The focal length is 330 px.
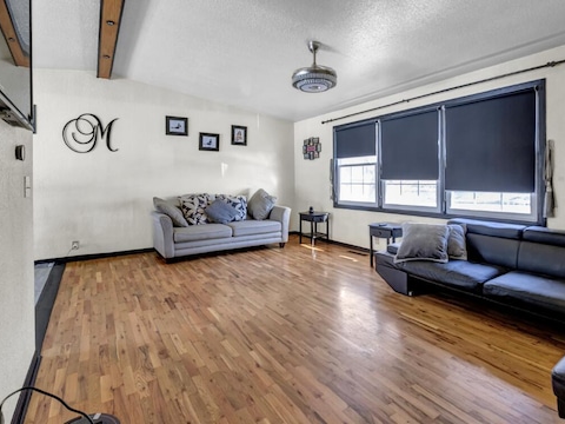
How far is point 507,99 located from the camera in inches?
138

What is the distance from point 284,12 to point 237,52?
104cm

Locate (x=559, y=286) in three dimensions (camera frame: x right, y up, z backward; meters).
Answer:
(2.03, -0.55, -2.51)

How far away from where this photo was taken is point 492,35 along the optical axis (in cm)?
303

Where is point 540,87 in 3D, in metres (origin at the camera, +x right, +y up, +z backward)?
(2.45, 1.18, -3.24)

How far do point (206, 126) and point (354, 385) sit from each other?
15.9 ft

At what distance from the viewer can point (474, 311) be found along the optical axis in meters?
2.91

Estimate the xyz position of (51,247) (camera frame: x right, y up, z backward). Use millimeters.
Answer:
(-3276, -508, -4452)

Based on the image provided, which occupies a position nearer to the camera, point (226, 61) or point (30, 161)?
point (30, 161)

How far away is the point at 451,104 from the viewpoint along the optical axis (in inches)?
157

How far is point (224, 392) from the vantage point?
178 cm

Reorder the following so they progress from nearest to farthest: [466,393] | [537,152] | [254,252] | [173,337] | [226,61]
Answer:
[466,393], [173,337], [537,152], [226,61], [254,252]

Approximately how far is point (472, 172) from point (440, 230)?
3.30 feet

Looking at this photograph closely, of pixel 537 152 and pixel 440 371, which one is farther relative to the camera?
pixel 537 152

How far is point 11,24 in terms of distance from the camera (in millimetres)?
1154

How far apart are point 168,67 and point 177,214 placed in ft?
6.75

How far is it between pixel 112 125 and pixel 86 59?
935mm

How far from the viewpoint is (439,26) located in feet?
9.60

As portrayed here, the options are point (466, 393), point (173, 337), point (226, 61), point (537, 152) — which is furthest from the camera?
point (226, 61)

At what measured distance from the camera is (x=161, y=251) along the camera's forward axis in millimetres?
4580

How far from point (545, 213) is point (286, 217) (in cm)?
340

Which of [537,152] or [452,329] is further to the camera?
[537,152]

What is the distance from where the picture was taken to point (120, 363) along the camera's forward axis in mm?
2038
